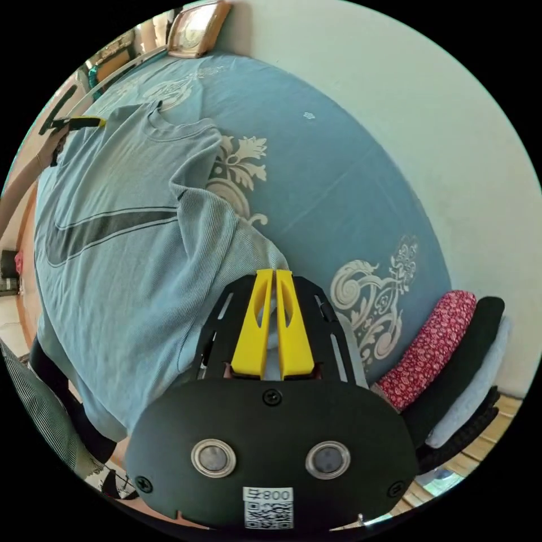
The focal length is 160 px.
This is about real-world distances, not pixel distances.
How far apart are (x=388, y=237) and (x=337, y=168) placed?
210 mm

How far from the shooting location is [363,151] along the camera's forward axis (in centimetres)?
31.3

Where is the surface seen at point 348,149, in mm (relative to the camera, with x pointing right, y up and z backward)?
(190, 329, -305)

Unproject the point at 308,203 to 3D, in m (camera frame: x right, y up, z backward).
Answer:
(0.069, 0.147, -0.296)

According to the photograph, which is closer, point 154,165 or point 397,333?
point 154,165

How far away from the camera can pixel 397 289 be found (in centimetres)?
34.4

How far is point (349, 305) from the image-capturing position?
32.0 centimetres

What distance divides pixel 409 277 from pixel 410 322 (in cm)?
13.7

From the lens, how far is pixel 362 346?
1.087ft

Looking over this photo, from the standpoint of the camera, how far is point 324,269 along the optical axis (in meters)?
0.307

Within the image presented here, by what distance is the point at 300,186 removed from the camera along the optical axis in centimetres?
29.2

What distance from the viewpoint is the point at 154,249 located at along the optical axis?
24.4 cm

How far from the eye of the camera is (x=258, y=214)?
0.925ft

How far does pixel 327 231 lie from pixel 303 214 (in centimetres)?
6.0

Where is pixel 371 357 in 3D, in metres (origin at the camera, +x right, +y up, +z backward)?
(0.254, -0.210, -0.339)

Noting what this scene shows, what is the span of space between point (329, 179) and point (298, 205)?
0.108 metres

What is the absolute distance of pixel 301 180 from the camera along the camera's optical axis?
11.47 inches

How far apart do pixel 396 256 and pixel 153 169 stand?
0.616 meters

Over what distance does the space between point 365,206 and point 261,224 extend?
0.251m

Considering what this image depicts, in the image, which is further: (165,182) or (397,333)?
(397,333)
